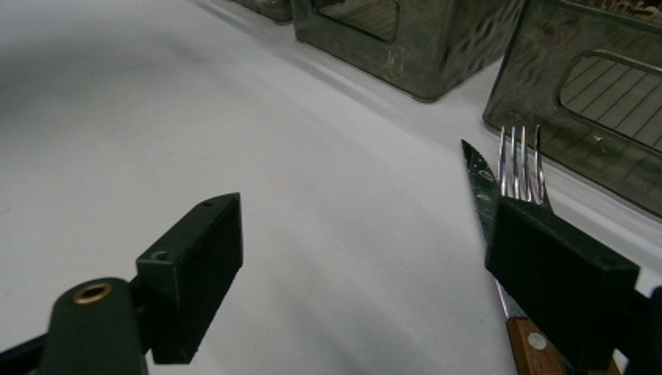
Operator: i need the depth for the wooden-handled knife at (476,180)
I need it in mm. Number only.
Robot: 182
Operator: i need the depth for the point at (617,236)
I need it in mm. Number only.
Robot: 158
Operator: i need the depth for the point at (514,174)
I need it in mm. Number only.
Robot: 182
Operator: i need the depth for the fork at (519,160)
I need it in mm. Number only.
Robot: 190
Operator: i need the depth for the point at (25,50)
I need it in mm. Number only.
Robot: 315
